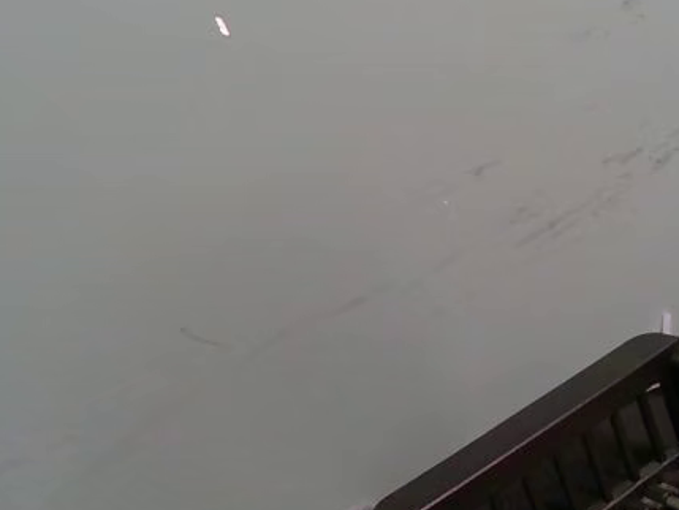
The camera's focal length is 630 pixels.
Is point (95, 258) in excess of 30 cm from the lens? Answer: Yes
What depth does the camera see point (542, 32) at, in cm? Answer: 44.9 cm
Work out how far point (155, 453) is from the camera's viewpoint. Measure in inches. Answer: 16.5 in
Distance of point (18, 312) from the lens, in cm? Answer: 38.6 cm
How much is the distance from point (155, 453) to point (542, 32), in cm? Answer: 39.6 cm
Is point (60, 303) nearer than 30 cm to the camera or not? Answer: No
